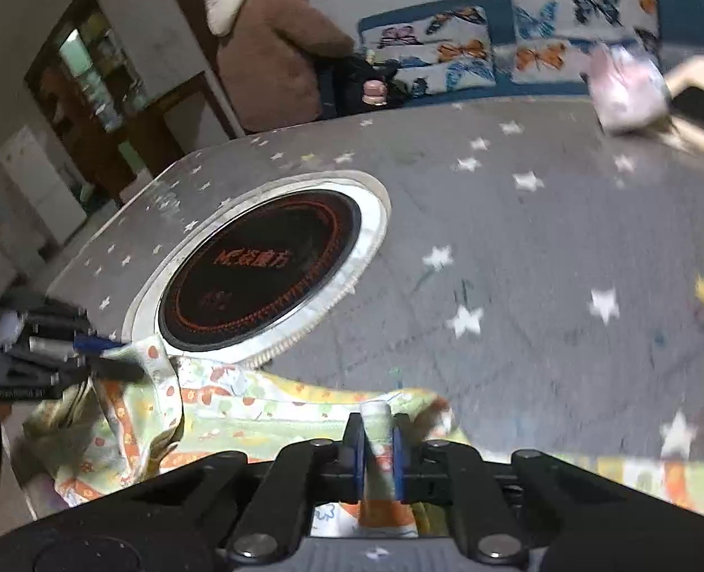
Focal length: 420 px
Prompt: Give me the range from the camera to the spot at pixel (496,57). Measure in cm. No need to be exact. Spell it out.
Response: one hundred fifty-six centimetres

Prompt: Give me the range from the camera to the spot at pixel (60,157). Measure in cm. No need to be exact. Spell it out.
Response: three hundred ninety-one centimetres

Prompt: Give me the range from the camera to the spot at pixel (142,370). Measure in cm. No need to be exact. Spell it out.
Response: twenty-nine centimetres

